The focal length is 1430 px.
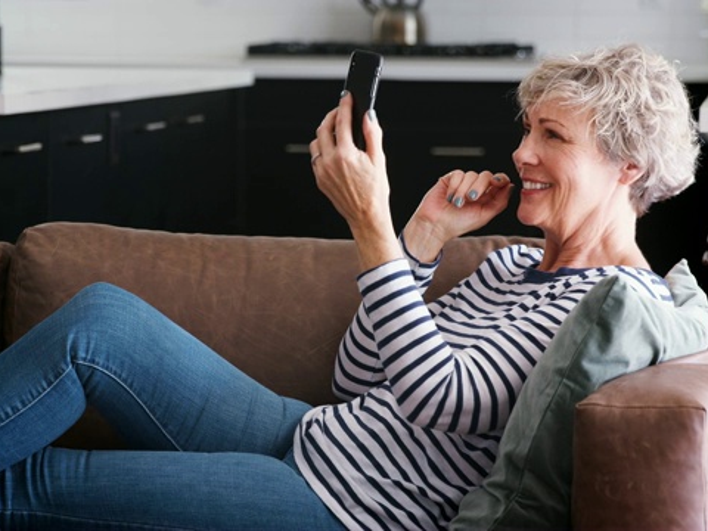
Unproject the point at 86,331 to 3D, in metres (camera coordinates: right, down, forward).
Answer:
(-0.38, 0.09, 2.01)

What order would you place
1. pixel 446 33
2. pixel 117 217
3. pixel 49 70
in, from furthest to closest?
pixel 446 33, pixel 49 70, pixel 117 217

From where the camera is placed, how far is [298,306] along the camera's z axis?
2.41m

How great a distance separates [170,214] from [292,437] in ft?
8.74

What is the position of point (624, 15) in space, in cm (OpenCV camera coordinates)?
(110, -101, 585)

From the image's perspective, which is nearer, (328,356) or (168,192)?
(328,356)

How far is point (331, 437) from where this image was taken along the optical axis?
201cm

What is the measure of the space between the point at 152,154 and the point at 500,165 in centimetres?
136

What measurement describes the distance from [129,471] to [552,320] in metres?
0.60

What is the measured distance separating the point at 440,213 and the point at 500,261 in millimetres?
122

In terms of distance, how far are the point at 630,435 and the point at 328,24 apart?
15.2 ft

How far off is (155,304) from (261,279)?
0.19m

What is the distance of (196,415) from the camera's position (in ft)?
6.89

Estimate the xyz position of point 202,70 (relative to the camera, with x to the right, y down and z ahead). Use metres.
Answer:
(-0.59, -0.77, 5.61)

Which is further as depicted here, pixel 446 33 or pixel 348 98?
pixel 446 33

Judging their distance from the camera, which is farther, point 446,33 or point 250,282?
point 446,33

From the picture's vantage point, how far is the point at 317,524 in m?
1.92

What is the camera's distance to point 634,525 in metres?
1.60

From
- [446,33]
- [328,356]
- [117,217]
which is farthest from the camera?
[446,33]

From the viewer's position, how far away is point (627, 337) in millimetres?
1724

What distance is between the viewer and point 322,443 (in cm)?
201

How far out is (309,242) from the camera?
8.21 ft

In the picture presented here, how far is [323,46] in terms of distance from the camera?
5.63 meters
